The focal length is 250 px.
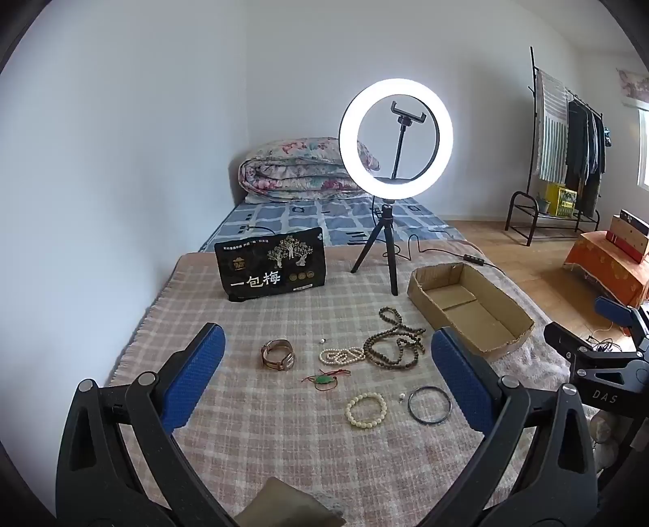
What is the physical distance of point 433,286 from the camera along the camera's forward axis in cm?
55.2

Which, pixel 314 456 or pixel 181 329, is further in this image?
pixel 181 329

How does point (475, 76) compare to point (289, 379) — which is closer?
point (289, 379)

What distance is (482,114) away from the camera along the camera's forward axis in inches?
59.79

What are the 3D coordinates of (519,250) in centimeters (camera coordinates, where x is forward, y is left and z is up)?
(144.4, -144.2, 3.7)

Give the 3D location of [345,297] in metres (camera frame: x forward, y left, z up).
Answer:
(0.549, -0.044, -0.093)

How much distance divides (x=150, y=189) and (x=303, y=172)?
0.847 meters

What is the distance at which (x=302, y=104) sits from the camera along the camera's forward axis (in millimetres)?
1484

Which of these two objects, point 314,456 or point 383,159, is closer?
point 314,456

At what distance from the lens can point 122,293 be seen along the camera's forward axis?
0.398m

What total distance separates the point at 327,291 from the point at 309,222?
1.589ft

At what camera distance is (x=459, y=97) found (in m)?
1.469

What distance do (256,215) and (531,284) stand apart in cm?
154.5

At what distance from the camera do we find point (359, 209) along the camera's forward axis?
115.7cm

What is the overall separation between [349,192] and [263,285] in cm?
92.3

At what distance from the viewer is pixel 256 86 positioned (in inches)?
54.71

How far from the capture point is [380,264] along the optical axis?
682 millimetres

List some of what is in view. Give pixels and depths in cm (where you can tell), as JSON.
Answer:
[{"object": "tiny loose pearl", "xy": [402, 397], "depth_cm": 31.8}, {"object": "long brown bead strand", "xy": [395, 341]}, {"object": "cream bead bracelet", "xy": [365, 409]}, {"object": "brown-strapped watch", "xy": [278, 353], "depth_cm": 40.5}, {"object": "checked blanket", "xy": [264, 425], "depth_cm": 28.3}, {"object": "coiled white pearl string", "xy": [340, 356]}]
